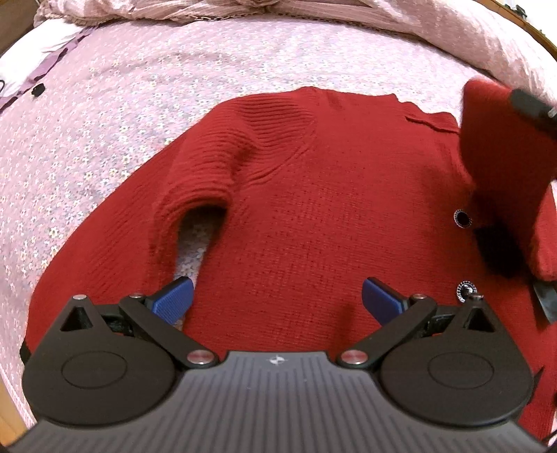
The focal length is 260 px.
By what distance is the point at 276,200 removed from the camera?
20.0 cm

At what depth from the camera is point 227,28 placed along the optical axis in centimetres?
39.7

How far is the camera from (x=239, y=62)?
0.321 metres

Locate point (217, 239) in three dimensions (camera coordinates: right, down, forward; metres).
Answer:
(-0.043, 0.014, 0.179)

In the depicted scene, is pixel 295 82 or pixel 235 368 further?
pixel 295 82

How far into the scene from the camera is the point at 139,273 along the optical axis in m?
0.146

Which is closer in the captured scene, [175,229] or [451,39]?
[175,229]

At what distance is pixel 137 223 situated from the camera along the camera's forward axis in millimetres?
166

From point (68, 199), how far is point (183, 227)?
14.3 centimetres

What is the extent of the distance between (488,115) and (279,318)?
0.217 m

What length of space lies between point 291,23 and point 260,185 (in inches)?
16.70

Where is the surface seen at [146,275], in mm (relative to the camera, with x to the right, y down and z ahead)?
(-79, 34, 140)

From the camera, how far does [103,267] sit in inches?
6.19

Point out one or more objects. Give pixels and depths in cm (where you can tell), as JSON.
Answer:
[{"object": "pink bed", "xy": [104, 115], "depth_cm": 25.9}, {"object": "small red knit cardigan", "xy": [313, 216], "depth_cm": 19.7}, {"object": "pillow", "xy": [31, 70]}]

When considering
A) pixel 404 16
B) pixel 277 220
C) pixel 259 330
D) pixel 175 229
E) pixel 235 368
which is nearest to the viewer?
pixel 235 368

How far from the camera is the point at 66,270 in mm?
157

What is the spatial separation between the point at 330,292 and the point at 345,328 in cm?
2.8

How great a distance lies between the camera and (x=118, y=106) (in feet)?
0.878
